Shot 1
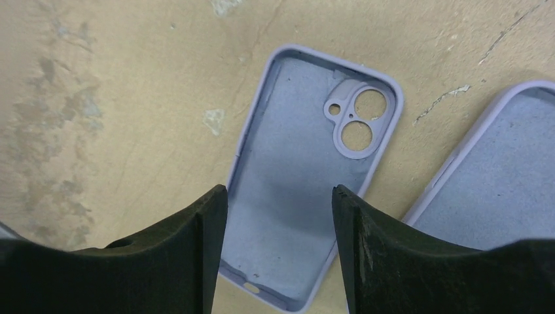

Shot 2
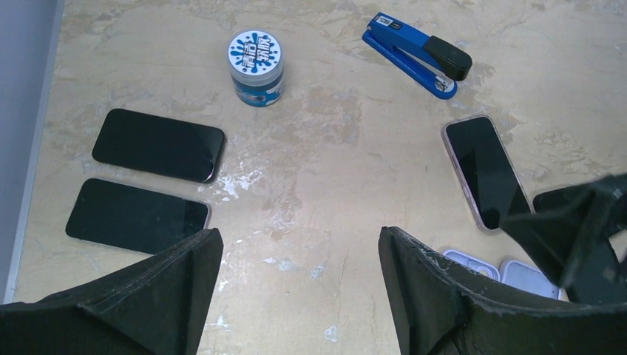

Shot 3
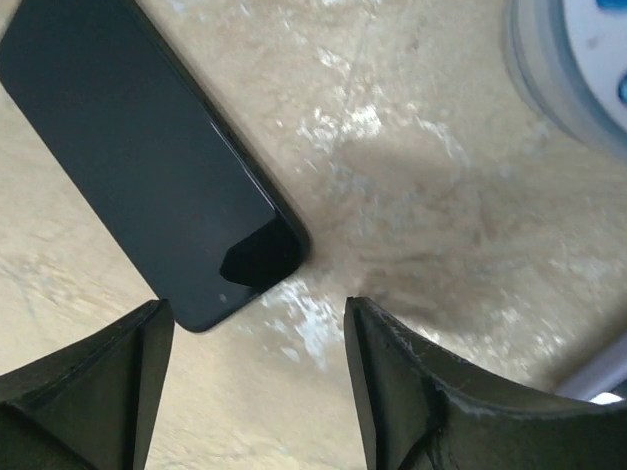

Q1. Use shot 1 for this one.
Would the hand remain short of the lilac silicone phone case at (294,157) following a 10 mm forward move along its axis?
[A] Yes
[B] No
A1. A

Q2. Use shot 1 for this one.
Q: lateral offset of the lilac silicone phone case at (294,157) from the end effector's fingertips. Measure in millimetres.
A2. 8 mm to the right.

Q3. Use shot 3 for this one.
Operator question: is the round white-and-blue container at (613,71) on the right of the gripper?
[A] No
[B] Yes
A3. B

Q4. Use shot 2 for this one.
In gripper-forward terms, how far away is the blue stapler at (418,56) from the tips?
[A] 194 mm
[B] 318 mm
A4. B

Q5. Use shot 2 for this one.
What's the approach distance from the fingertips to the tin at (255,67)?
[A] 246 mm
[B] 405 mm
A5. A

